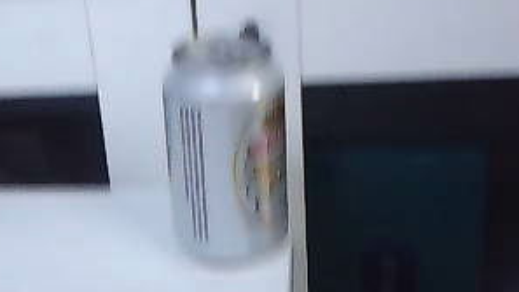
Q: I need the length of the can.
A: I'd put the can at 12.0 centimeters.
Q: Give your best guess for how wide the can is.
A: Probably around 6.1 centimeters.
